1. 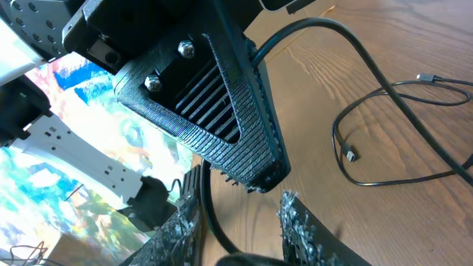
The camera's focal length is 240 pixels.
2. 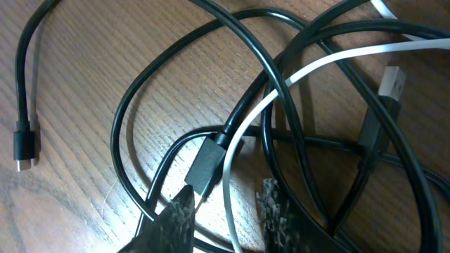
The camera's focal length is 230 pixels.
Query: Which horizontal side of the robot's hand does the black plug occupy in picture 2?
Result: Left
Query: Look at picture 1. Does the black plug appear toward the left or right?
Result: Right
